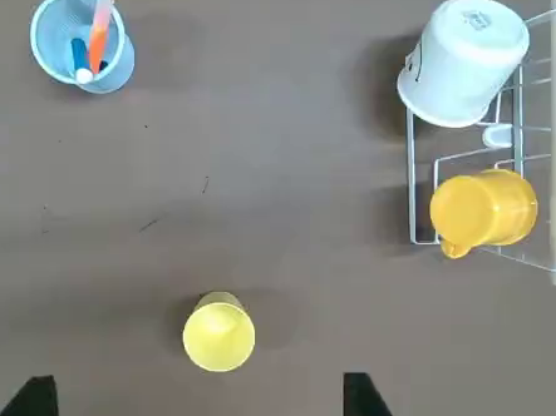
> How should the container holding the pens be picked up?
Keep it upright and grip it gently.
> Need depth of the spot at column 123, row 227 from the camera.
22.2 inches
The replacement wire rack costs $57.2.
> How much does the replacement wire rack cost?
The replacement wire rack costs $57.2.
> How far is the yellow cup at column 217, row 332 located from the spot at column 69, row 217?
8.7 inches
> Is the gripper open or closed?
The gripper is open, with its two dark fingers spread well apart.
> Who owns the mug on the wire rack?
The photo can't show who owns it.
